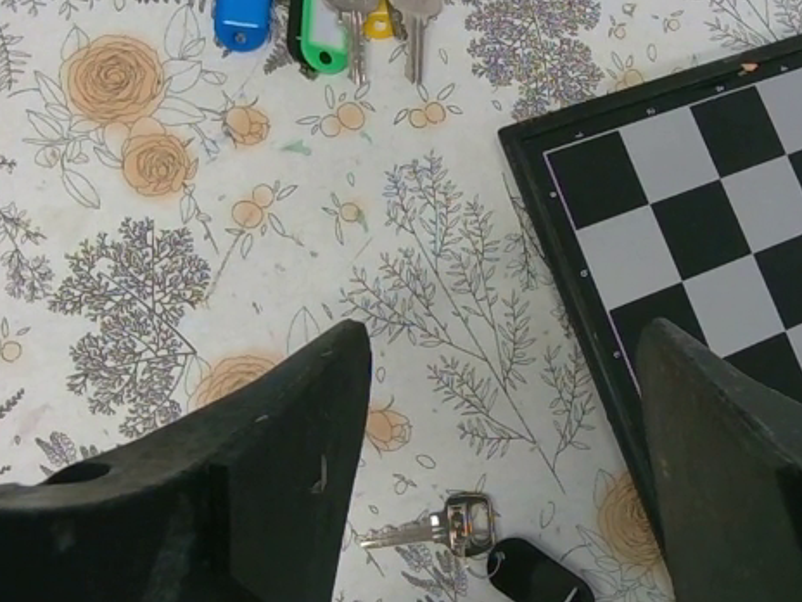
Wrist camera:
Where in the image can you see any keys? (464, 523)
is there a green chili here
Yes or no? No.
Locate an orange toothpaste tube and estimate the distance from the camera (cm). I can't tell, because I don't see any orange toothpaste tube.
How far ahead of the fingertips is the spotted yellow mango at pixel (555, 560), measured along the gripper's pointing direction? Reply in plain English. There isn't a spotted yellow mango in this view.
